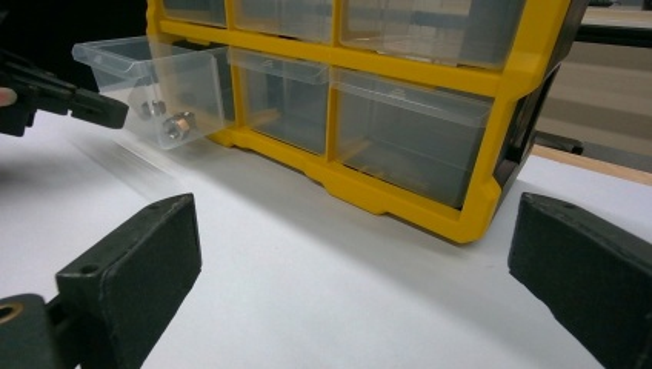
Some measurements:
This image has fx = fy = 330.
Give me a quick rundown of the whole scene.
A yellow-framed cabinet with clear plastic drawers sits on a white surface, and the lower-left drawer is out with a few metal parts in it. Dark gripper jaws show at the lower left and right edges, and another black tool reaches in from the left near that drawer.
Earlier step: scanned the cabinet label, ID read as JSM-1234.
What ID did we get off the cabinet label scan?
The cabinet label scanned as JSM-1234.
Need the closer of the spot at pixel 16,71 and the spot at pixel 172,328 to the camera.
The spot at pixel 172,328
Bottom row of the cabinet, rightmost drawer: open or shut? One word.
Shut
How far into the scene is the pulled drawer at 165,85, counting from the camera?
28.0 cm
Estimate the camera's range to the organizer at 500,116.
18.5 cm
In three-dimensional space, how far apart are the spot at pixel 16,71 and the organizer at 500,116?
36.5 cm
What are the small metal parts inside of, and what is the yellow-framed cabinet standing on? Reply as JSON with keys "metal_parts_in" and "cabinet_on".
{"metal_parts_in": "clear plastic drawer", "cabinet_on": "white table surface"}
